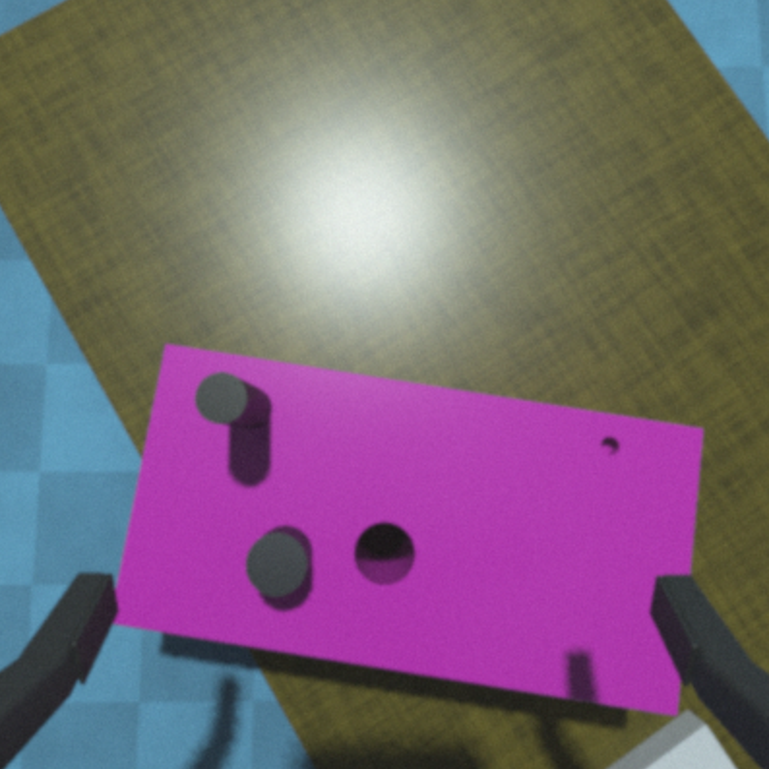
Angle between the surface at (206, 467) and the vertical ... 90 deg
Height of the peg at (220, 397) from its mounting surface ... 2 inches
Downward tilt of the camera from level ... 85 deg
